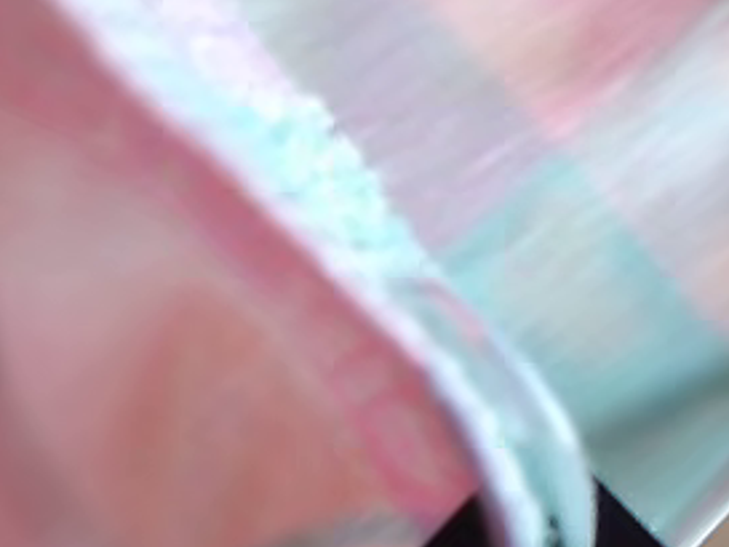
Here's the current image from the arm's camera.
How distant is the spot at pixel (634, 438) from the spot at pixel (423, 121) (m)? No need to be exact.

0.08m

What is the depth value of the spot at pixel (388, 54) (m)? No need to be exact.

0.25m

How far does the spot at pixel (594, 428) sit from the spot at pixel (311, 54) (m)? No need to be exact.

0.10m

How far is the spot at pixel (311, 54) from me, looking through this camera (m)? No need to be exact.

0.25m

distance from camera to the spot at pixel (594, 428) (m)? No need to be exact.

0.24m

